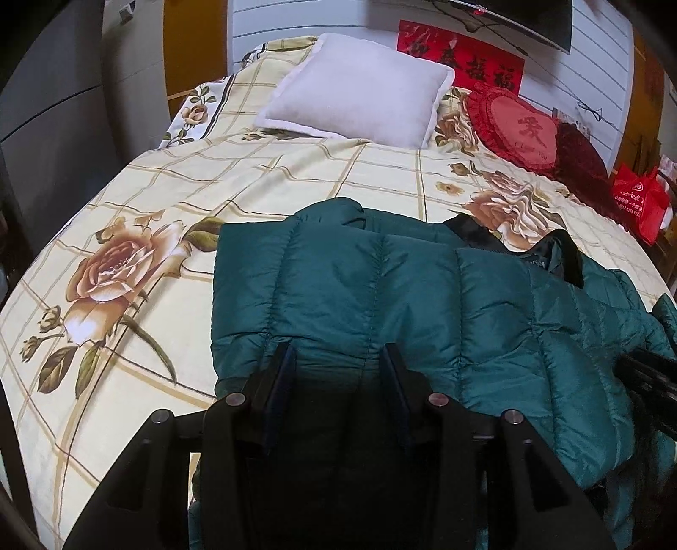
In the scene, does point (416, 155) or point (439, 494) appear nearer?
point (439, 494)

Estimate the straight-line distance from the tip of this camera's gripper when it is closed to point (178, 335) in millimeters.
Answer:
117

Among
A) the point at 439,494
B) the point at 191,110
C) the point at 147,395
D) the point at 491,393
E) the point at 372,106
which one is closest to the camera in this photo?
the point at 439,494

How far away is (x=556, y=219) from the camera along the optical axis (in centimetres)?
32.9

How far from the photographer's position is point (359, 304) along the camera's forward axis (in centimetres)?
11.8

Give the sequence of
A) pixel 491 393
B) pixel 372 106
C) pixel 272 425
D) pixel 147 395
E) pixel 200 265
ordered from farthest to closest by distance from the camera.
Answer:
pixel 372 106
pixel 200 265
pixel 147 395
pixel 491 393
pixel 272 425

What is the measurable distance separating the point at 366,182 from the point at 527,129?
2.577ft

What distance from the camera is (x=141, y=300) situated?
16.2 cm

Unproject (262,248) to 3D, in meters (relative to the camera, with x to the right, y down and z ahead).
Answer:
(-0.041, -0.019, 0.134)

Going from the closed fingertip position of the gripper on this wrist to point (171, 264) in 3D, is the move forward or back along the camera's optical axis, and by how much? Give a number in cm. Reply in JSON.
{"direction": "forward", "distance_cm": 6.2}

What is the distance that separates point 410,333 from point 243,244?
0.100 metres

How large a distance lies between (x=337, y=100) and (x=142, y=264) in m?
0.495

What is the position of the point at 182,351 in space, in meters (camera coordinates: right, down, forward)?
(-0.107, 0.046, 0.150)

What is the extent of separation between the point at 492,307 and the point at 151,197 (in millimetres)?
409

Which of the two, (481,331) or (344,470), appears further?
(481,331)

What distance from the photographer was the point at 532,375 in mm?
93

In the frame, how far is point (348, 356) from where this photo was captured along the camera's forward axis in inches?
4.27

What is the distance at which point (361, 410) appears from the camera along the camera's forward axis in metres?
0.095

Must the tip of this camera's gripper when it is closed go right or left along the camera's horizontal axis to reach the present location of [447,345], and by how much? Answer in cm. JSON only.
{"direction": "right", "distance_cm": 4.8}

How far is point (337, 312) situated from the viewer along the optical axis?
4.55 inches

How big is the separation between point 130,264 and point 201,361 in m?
0.157

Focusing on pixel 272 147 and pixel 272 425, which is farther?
pixel 272 147

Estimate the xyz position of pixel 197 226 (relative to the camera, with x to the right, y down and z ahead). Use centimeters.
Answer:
(-14.4, -5.9, 23.3)

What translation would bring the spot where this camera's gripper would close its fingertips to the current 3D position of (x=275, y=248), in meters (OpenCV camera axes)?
(-0.033, -0.053, 0.002)

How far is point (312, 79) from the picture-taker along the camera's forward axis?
0.457 meters

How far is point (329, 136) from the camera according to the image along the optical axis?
1.617 feet

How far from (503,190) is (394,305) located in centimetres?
40.7
